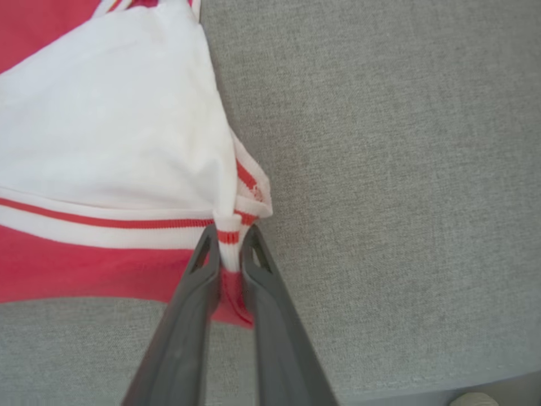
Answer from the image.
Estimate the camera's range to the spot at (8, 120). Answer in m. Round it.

0.13 metres, roughly.

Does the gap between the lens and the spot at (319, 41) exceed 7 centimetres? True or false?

true

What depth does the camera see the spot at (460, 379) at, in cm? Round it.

Maybe 14 centimetres.

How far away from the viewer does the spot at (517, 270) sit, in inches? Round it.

It's about 6 inches away.

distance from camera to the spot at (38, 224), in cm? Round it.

About 13 centimetres from the camera.

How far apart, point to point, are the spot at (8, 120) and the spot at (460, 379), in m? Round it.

About 0.27 metres, straight-line.

